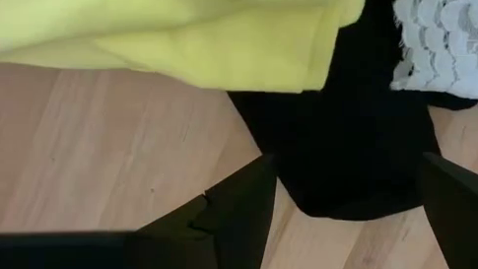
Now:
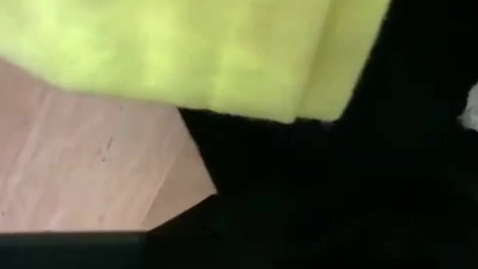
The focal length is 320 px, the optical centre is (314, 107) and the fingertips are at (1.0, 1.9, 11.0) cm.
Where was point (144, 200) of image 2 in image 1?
[210, 160]
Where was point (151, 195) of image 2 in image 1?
[216, 157]
